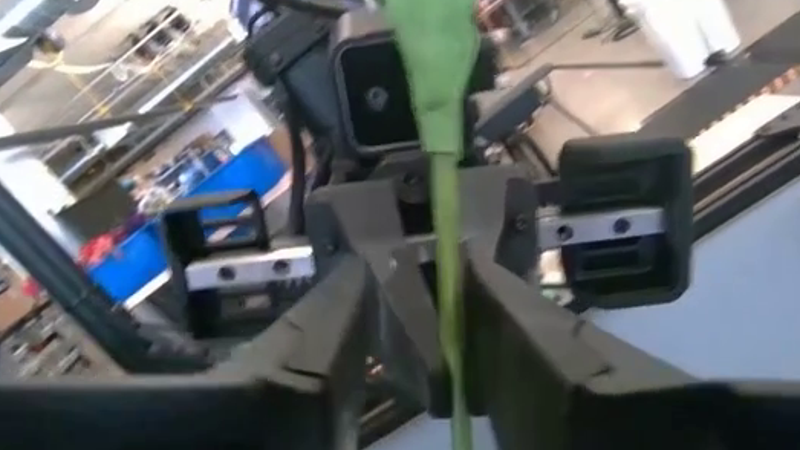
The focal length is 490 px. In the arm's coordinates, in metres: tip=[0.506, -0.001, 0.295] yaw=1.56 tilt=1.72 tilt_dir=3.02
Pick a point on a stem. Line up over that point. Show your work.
Stem: at (445, 159)
Going straight down, the gripper lands at: (449, 317)
Error right in the picture ≈ 0.020 m
Error up in the picture ≈ -0.008 m (measured in the arm's xy plane; from this camera angle, the point appears above the landing spot)
Picture right, in the arm's axes = (cos(yaw), sin(yaw)) = (cos(1.56), sin(1.56)) = (0.011, 1.000)
Picture up, in the arm's axes = (-sin(yaw), cos(yaw)) = (-1.000, 0.011)
Move = error right × picture right + error up × picture up = 0.020 × (0.011, 1.000) + (-0.008) × (-1.000, 0.011) = (0.008, 0.020) m
New position = tip + move = (0.506, -0.001) + (0.008, 0.020) = (0.514, 0.019) m
Length of the move = √(0.008² + 0.020²) = 0.022 m
Already lined up (within 0.02 m)? 0.022 ≥ 0.02, so no
